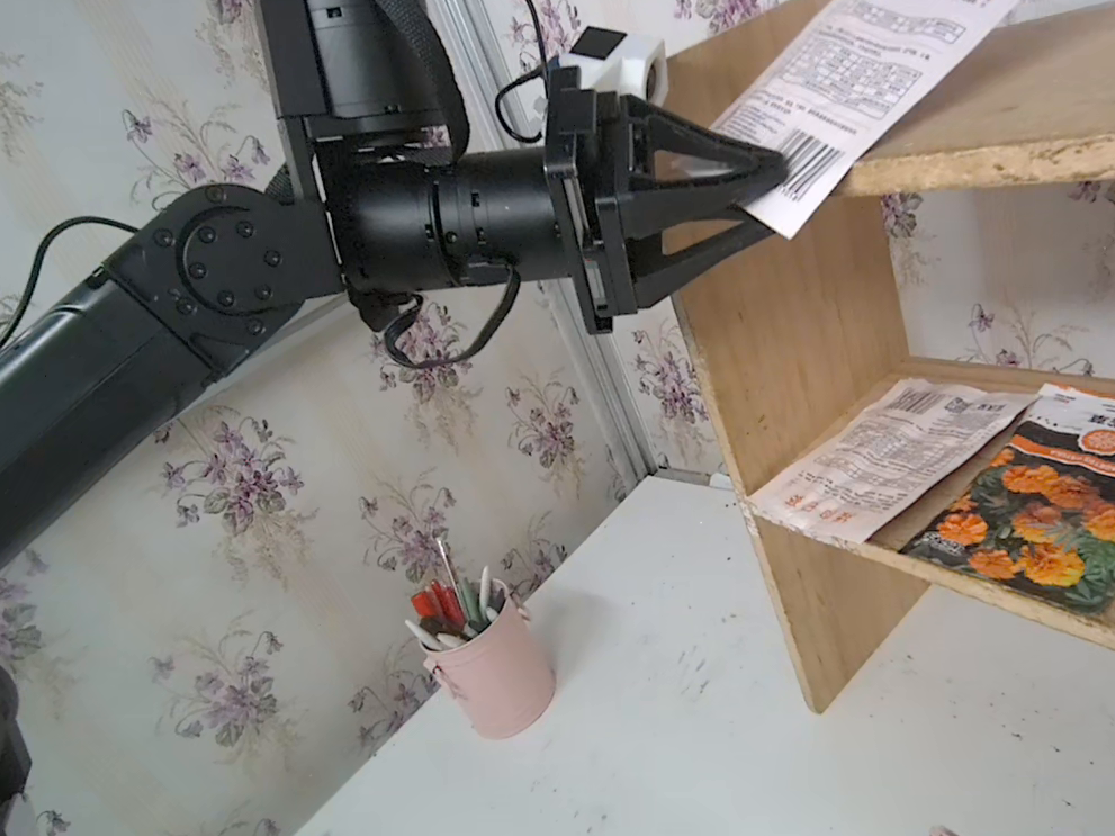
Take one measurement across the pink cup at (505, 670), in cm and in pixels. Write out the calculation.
True size ≈ 9.1 cm
Opposite edges: (458, 703), (541, 646)
Size in the image = √((541 - 458)² + (703 - 646)²) = 101 px
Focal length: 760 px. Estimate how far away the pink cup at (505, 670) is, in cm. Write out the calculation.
Depth = focal length · true size / size in the image = 760 · 9.1 / 101 = 68.5 cm
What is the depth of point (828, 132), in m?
0.356
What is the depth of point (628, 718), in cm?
71.0
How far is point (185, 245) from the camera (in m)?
0.303
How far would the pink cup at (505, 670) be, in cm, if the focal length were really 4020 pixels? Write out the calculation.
Depth = focal length · true size / size in the image = 4020 · 9.1 / 101 = 362.2 cm
